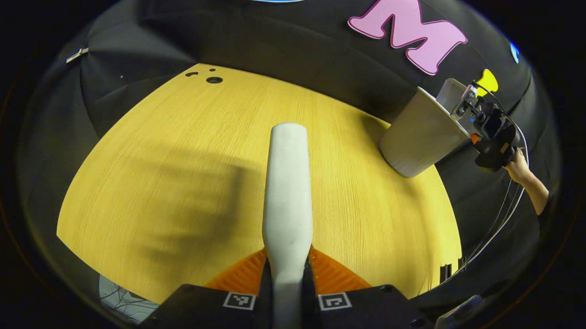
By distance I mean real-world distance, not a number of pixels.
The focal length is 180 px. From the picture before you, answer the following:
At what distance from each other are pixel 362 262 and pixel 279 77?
26.42 inches

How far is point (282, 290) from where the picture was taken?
0.08m

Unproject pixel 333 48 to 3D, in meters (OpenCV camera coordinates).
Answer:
(0.134, -0.419, 0.452)

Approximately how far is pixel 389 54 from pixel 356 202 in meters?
0.54

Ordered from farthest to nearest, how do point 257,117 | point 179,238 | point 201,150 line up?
point 257,117 > point 201,150 > point 179,238

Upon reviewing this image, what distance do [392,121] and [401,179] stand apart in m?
0.37

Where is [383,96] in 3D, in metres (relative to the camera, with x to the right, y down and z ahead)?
(0.352, -0.297, 0.586)

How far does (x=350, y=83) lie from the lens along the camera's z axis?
56.9 centimetres

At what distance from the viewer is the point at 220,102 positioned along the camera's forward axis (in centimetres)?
41.3

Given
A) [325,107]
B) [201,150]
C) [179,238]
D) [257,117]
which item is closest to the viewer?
[179,238]

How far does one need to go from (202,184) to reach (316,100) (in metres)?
0.49

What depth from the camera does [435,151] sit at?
0.37 metres

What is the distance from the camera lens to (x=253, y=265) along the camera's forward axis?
103 millimetres

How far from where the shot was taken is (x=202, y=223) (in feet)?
0.73

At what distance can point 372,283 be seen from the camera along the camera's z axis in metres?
0.23

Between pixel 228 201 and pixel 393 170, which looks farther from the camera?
pixel 393 170

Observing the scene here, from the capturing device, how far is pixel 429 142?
1.207 feet

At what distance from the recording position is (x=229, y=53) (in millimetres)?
493

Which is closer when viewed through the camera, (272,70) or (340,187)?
(340,187)

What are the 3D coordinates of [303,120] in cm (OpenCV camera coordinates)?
(2.8, -13.5, 47.4)

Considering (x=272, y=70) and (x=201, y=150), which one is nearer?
(x=201, y=150)

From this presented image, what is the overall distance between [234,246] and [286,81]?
0.62 m
